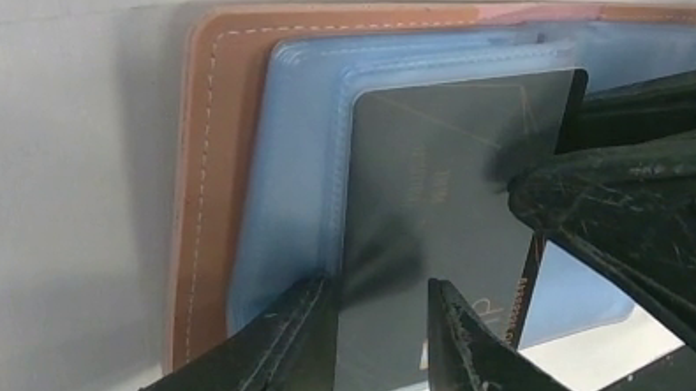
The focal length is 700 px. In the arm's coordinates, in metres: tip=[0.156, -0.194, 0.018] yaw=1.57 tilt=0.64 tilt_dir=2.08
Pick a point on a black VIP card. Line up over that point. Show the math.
Black VIP card: at (439, 150)
Where the gripper would land: (352, 268)
Error right in the image ≈ 0.021 m
Error up in the image ≈ 0.025 m
Image right, in the arm's axes = (cos(yaw), sin(yaw)) = (cos(1.57), sin(1.57)) = (0.001, 1.000)
Image up, in the arm's axes = (-sin(yaw), cos(yaw)) = (-1.000, 0.001)
Move = error right × image right + error up × image up = 0.021 × (0.001, 1.000) + 0.025 × (-1.000, 0.001) = (-0.025, 0.021) m
Target = tip + move = (0.156, -0.194) + (-0.025, 0.021) = (0.131, -0.173) m
Length of the move = √((-0.025)² + 0.021²) = 0.033 m
Lined up already (within 0.02 m)? 0.033 ≥ 0.02, so no
